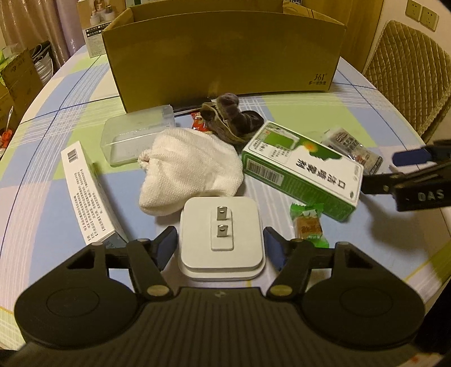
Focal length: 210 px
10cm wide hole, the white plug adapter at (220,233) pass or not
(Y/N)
Y.
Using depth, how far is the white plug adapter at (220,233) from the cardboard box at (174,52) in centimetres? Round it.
21cm.
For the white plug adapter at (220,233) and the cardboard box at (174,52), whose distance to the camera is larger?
The cardboard box.
